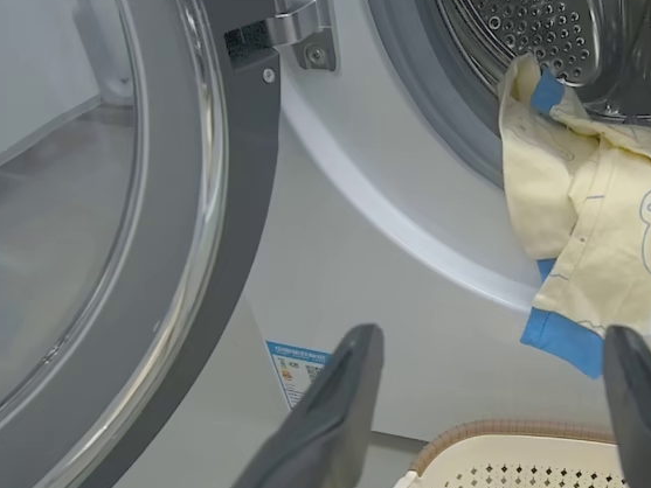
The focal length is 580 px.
The hanging garment seen at (591, 214) has a depth from the camera of 324 millimeters.
Going straight from point (290, 34) to the hanging garment seen at (591, 214) covers 198 millimeters.
Point (109, 99) lies at a distance from point (523, 138) of about 218 millimeters.
